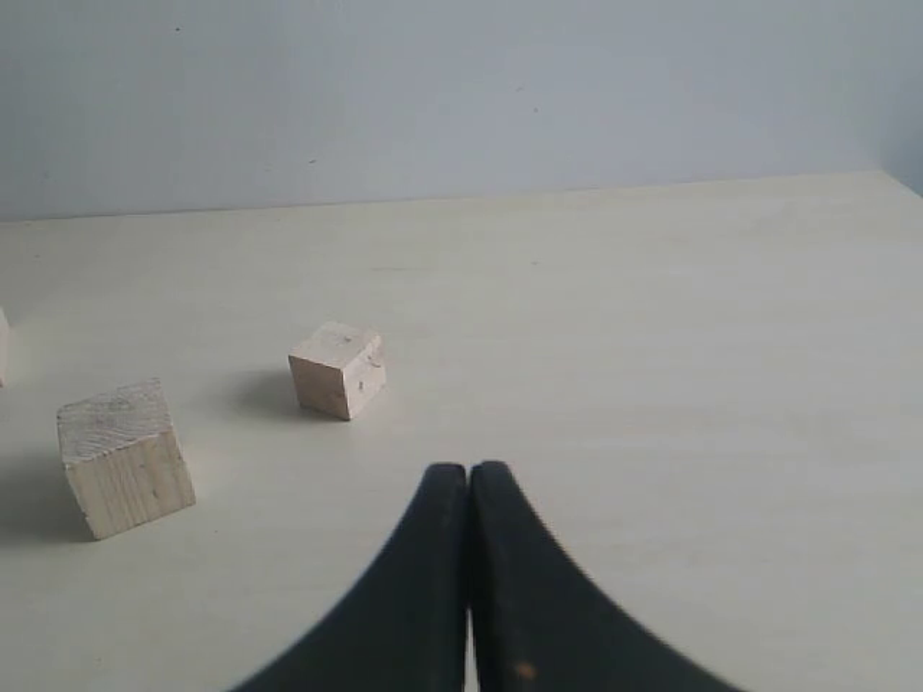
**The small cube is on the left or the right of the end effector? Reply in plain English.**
The side of the gripper that the small cube is on is the left.

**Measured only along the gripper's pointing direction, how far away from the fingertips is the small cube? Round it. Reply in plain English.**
For the fingertips to be even with the small cube, the arm must advance 26 cm.

